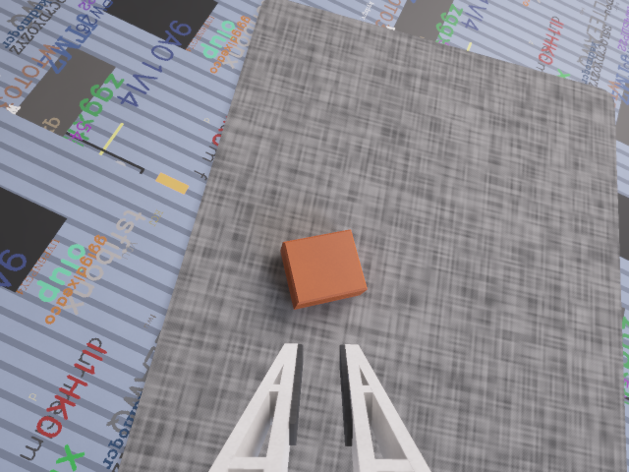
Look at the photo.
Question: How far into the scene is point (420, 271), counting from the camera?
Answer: 27.3 cm from the camera.

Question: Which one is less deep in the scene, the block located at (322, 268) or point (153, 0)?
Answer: The block located at (322, 268) is in front.

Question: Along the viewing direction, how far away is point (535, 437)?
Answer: I'd estimate 25.3 cm.

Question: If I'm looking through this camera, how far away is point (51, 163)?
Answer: Depth: 26.0 cm.

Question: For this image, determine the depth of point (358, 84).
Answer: Around 30.8 cm.

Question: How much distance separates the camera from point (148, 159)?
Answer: About 27.0 cm from the camera.

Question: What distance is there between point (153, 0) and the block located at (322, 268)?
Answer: It comes to 21.5 cm.

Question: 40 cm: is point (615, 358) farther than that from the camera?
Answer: Nope.

